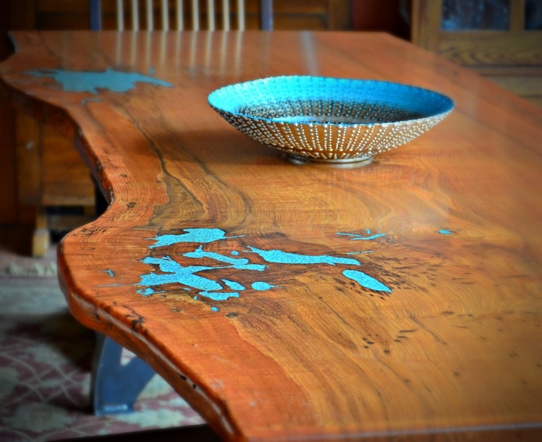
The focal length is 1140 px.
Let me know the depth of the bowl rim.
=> ~1.83 metres.
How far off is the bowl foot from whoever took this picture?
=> ~1.67 metres.
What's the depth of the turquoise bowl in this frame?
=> ~1.82 metres.
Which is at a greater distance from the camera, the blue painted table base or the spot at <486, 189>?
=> The blue painted table base.
